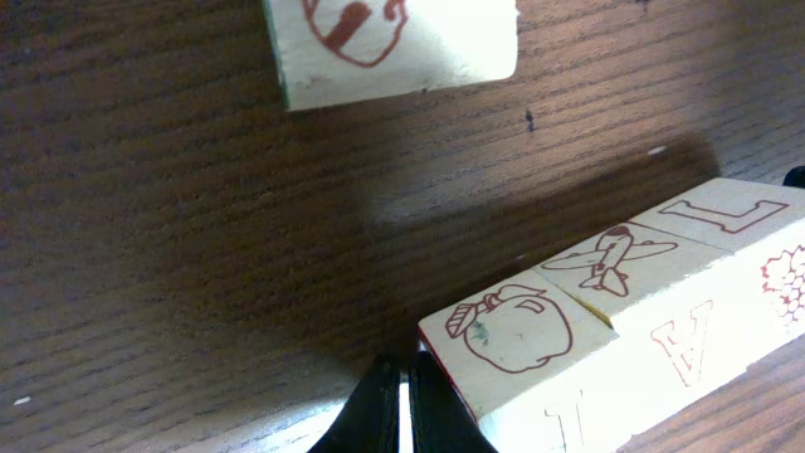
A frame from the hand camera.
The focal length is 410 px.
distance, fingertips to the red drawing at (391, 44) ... 7.2 centimeters
